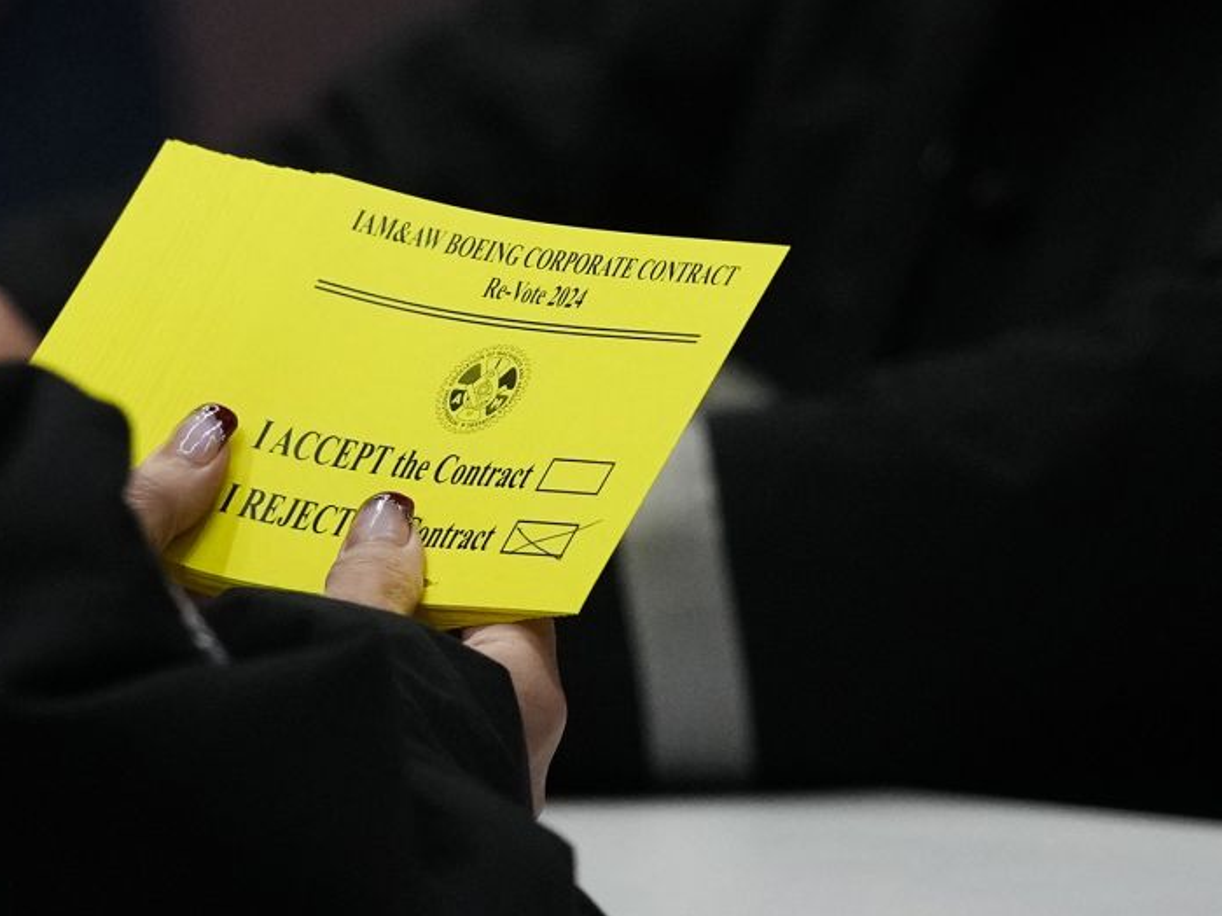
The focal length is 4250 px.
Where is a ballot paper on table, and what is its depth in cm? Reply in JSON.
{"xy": [402, 369], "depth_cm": 88.7}
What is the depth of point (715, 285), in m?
0.89
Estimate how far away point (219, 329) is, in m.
0.90
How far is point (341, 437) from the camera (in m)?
0.89
